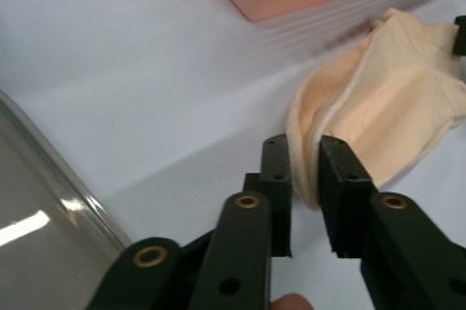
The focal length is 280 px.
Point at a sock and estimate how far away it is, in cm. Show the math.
Pixel: (381, 116)
Edges: (333, 58), (418, 160)
Span in the image = √((418 − 333)² + (160 − 58)²) = 133 px
Actual span ≈ 7.6 cm
Distance from the camera = focal length × actual span ÷ span in the image = 280 × 7.6 ÷ 133 = 16.0 cm
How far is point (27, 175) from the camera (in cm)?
8.3
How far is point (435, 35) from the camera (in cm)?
19.9
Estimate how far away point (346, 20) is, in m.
0.20
